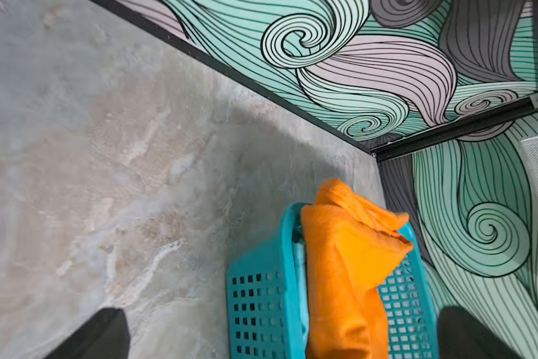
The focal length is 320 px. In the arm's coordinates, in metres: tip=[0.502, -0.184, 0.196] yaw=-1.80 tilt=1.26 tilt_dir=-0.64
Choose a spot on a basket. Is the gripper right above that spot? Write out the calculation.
Basket: at (263, 297)
Where the gripper would land: (36, 343)
Gap right in the image ≈ 0.134 m
Gap up in the image ≈ 0.034 m
Image right, in the arm's axes = (cos(yaw), sin(yaw)) = (cos(-1.80), sin(-1.80)) = (-0.227, -0.974)
Image up, in the arm's axes = (-sin(yaw), cos(yaw)) = (0.974, -0.227)
Move = gap right × image right + gap up × image up = 0.134 × (-0.227, -0.974) + 0.034 × (0.974, -0.227) = (0.003, -0.138) m
New position = tip + move = (0.502, -0.184) + (0.003, -0.138) = (0.505, -0.322) m
Distance to move = √(0.003² + (-0.138)²) = 0.138 m
Lined up (within 0.02 m)? 0.138 ≥ 0.02, so no
